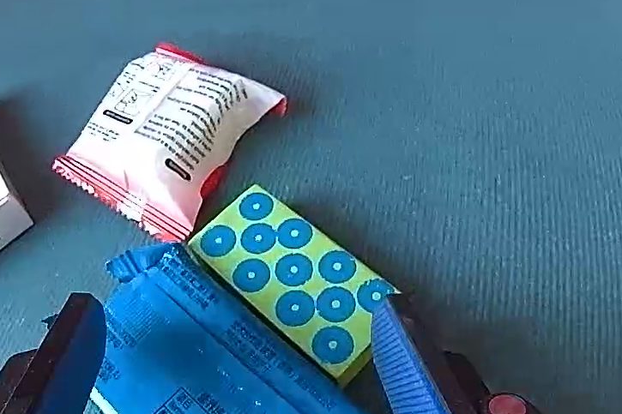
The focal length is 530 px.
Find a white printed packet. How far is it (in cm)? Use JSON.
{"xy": [154, 147], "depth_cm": 16.8}
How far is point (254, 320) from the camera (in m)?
0.128
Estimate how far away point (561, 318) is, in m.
0.123
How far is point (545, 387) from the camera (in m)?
0.113
